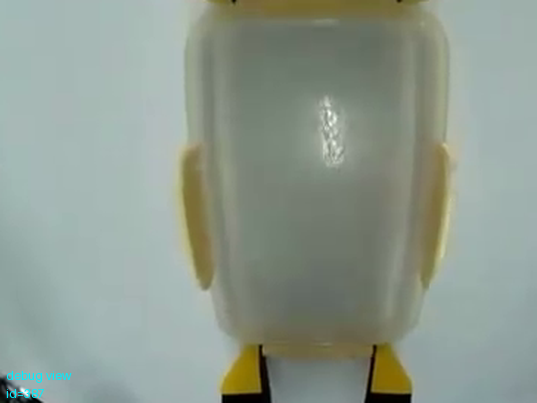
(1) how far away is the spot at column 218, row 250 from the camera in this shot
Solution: Approx. 14.9 cm
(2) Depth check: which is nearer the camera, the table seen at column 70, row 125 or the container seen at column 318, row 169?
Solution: The container
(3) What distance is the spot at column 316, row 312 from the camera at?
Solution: Approx. 15.5 cm
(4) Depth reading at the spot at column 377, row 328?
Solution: Approx. 15.4 cm
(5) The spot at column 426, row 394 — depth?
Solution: Approx. 19.7 cm
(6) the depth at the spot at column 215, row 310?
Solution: Approx. 17.7 cm
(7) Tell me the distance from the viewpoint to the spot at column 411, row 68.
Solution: Approx. 10.6 cm
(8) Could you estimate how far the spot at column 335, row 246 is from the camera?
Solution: Approx. 13.8 cm
